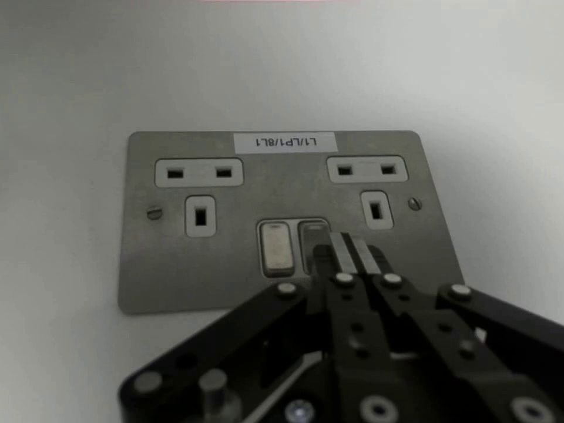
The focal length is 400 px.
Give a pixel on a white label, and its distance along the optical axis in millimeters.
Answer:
(285, 143), 200 millimeters

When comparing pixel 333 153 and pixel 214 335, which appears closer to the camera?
pixel 214 335

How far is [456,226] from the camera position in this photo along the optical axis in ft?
0.64

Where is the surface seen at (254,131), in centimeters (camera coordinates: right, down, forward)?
(-1.4, -4.0, 20.0)

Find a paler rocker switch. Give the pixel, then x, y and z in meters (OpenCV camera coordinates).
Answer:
(277, 247), at (-0.002, 0.015, 0.175)

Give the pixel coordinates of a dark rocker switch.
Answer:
(310, 238)

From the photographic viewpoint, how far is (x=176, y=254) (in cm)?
16.7

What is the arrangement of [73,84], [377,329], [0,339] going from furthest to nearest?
[73,84], [0,339], [377,329]

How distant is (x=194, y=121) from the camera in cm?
19.8

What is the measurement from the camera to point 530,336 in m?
0.10

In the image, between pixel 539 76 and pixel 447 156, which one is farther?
pixel 539 76

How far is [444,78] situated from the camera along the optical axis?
0.23 m

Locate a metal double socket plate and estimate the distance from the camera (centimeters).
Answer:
(284, 194), 18.7 centimeters

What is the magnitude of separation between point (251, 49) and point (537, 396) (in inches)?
8.04

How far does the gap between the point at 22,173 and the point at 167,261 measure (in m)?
0.08

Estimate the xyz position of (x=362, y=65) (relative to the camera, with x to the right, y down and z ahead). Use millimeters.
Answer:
(45, -83, 230)

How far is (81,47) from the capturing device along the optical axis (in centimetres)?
20.8

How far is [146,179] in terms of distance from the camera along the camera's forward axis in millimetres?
180

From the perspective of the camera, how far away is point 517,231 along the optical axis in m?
0.20

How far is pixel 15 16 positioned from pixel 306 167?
0.579ft

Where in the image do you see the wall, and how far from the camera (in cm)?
[37, 177], 17.4 cm
